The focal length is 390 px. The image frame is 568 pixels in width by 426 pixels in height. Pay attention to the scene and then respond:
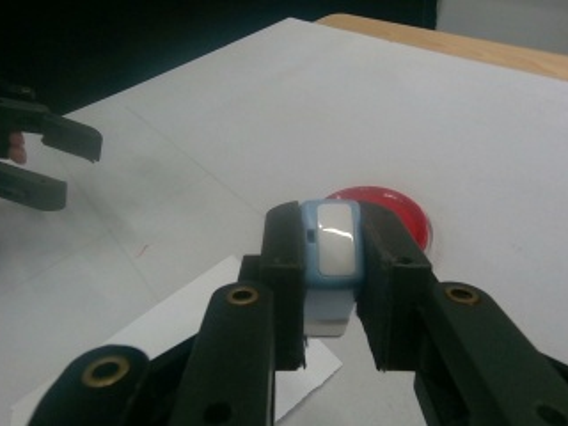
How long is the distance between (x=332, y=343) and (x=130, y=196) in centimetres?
21.8

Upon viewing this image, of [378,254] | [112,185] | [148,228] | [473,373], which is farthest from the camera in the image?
[112,185]

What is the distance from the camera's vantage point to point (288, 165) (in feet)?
1.061

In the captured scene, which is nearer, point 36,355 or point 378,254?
point 378,254

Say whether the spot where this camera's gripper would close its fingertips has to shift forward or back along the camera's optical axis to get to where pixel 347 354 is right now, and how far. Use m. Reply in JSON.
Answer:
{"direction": "forward", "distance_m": 0.086}

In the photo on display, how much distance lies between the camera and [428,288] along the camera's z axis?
0.073 m

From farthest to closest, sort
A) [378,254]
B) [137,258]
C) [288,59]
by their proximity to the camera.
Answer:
[288,59], [137,258], [378,254]

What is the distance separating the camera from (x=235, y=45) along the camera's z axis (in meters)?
0.541

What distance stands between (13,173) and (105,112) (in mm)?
253

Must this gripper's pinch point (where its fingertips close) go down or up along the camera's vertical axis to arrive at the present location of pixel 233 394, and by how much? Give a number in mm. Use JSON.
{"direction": "down", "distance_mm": 17}

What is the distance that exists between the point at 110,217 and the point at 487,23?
5.615 feet

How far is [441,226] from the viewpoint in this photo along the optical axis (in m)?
0.248

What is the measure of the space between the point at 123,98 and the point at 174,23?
0.263 m

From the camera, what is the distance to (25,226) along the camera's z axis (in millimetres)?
324

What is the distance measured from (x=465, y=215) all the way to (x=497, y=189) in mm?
36

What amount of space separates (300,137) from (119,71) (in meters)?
0.408

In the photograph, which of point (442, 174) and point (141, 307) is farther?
point (442, 174)

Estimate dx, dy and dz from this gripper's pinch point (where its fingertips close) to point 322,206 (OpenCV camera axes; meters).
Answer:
(-0.002, -0.008, -0.016)

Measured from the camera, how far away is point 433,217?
255mm

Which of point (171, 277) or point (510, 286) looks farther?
point (171, 277)

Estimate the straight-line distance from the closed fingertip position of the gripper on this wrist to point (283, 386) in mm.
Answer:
113

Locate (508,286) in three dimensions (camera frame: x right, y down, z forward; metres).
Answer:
(0.124, 0.041, 0.208)

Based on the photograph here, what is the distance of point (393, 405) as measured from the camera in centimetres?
17.7

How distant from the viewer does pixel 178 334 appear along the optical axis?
0.224 m

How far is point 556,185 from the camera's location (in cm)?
25.6

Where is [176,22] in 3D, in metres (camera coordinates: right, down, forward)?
(-0.183, -0.327, 0.662)

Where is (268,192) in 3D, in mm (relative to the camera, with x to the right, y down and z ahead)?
(-12, -16, 303)
